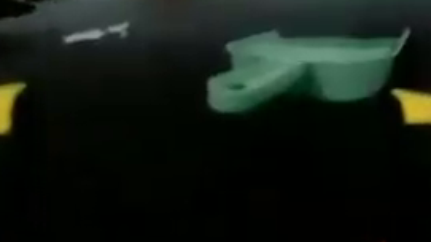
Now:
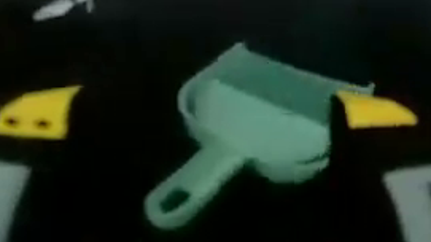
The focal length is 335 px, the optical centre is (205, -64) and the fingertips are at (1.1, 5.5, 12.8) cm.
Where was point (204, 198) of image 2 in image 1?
[264, 89]
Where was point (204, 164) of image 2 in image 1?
[260, 69]
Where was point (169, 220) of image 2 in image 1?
[230, 102]
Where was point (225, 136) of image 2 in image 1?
[277, 58]
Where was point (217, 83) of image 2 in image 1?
[258, 43]
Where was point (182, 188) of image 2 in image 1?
[238, 82]
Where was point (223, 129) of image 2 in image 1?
[274, 56]
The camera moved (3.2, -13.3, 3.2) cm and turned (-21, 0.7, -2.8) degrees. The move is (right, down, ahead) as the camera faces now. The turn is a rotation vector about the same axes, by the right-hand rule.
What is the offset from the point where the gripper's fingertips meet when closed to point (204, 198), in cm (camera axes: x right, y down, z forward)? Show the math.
Match in image 1: (264, 89)
Lens distortion: too large to triangulate
Estimated depth ≈ 15.2 cm
Right of the camera ≈ -0.1 cm
Down from the camera ≈ 15.3 cm
From the fingertips = (right, down, depth) − fingertips = (-0.1, 15.3, 15.2) − (1.1, 5.5, 12.8) = (-1.2, 9.8, 2.4) cm
Between the fingers? no
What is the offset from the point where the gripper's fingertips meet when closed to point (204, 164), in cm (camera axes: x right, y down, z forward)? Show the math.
Match in image 1: (260, 69)
Lens distortion: too large to triangulate
Estimated depth ≈ 17.6 cm
Right of the camera ≈ -0.1 cm
Down from the camera ≈ 14.4 cm
From the fingertips = (right, down, depth) − fingertips = (-0.1, 14.4, 17.6) − (1.1, 5.5, 12.8) = (-1.2, 8.9, 4.8) cm
Between the fingers? no
